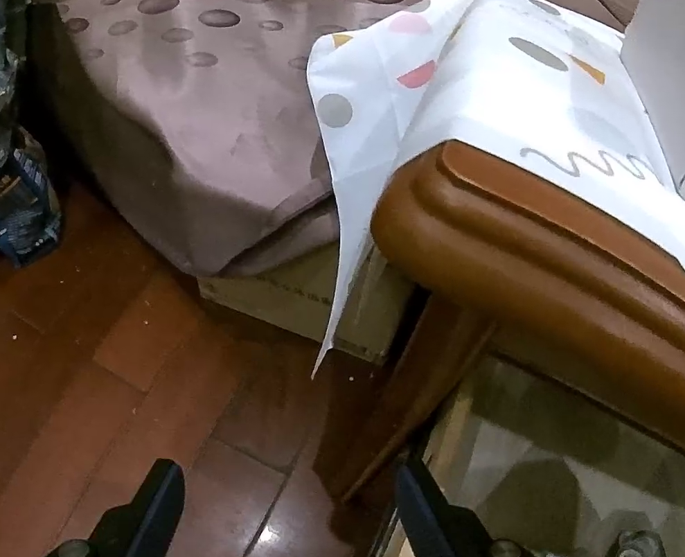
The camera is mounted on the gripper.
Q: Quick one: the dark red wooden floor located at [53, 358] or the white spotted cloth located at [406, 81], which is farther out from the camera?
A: Looks like the dark red wooden floor.
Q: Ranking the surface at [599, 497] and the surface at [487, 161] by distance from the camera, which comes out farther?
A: The surface at [599, 497] is the more distant one.
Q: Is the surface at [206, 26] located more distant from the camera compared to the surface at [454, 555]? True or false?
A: true
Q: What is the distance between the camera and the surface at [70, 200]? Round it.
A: Roughly 76 centimeters.
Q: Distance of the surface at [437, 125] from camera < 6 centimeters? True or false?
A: false
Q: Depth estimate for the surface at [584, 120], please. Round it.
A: Looks like 13 centimeters.
